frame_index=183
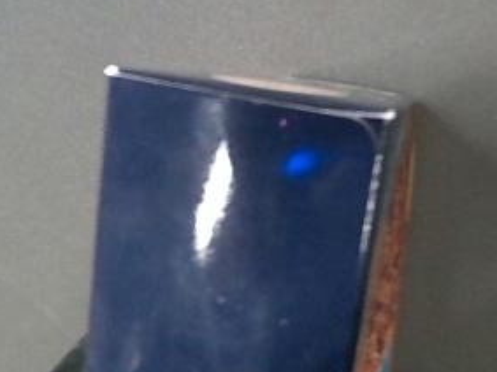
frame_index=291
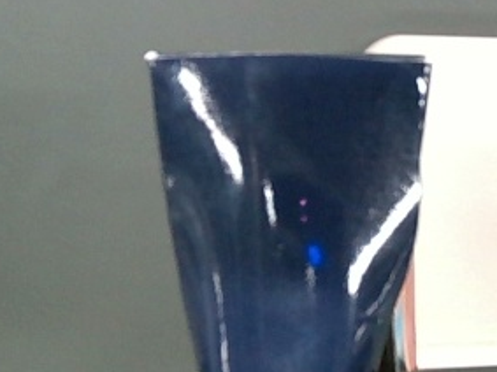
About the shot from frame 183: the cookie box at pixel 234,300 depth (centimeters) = 9.8
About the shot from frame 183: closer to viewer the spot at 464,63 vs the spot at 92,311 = spot at 92,311
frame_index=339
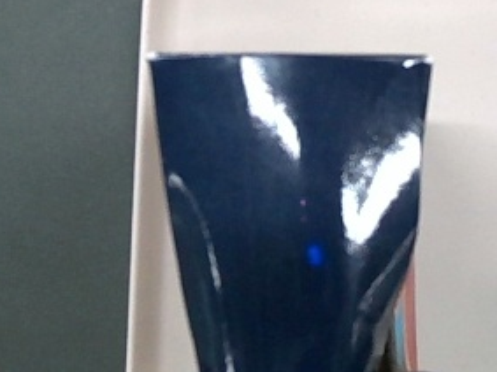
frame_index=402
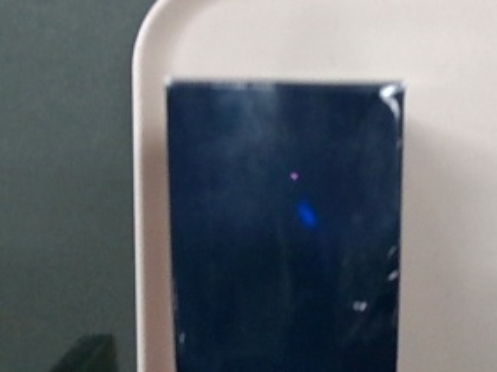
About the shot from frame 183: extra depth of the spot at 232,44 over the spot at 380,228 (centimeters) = 11.9
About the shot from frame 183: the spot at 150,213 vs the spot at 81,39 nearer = spot at 150,213
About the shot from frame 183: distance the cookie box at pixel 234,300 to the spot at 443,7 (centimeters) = 13.1
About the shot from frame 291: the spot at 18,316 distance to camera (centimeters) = 51.2
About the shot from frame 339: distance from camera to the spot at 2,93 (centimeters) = 28.2
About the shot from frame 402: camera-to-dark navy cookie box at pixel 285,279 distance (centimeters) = 17.9
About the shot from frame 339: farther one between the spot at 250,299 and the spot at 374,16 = spot at 374,16
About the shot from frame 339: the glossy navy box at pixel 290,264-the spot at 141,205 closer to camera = glossy navy box at pixel 290,264
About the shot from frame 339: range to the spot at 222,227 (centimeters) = 9.8
